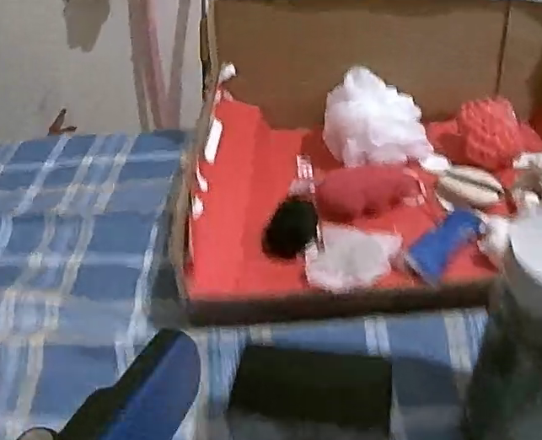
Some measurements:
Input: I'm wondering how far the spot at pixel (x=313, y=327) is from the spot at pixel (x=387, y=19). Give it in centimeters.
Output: 30 cm
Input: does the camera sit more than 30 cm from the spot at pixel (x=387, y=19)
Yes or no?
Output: Yes
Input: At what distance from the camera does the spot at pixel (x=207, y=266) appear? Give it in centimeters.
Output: 33 cm
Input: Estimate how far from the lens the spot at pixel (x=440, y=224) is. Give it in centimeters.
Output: 35 cm
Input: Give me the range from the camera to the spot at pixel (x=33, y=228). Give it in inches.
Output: 16 in
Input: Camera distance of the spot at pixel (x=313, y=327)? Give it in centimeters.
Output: 30 cm
